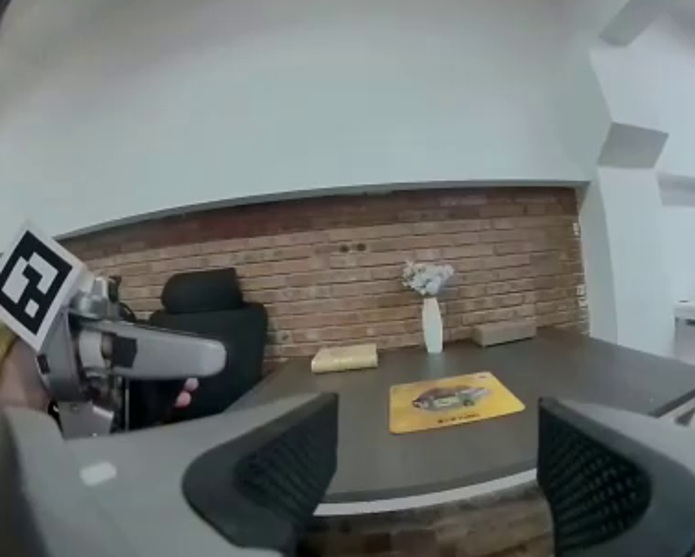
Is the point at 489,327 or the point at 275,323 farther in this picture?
the point at 275,323

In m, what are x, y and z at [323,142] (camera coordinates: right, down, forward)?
(-0.115, -0.542, 1.084)

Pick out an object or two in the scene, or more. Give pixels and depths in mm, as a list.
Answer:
- brick wall (388, 242): 1179 mm
- tan book (341, 355): 1024 mm
- white vase (430, 325): 1015 mm

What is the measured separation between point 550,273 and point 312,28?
1657 mm

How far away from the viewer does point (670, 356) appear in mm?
744

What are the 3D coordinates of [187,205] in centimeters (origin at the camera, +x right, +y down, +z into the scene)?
(-70.9, -30.3, 118.7)

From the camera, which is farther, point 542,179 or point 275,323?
point 275,323

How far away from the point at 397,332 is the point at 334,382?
0.403 meters

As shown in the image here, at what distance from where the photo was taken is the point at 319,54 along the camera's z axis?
109.7cm

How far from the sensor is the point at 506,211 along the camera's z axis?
43.12 inches

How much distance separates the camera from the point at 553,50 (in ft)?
2.974

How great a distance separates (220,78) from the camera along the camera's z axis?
117.7 centimetres

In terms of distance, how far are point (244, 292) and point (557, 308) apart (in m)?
1.447

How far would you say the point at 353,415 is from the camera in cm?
62.4

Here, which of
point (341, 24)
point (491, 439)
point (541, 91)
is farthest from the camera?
point (341, 24)

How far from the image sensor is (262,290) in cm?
126.5

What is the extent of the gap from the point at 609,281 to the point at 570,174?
0.520 m

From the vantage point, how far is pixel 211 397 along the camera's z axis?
1.087 meters
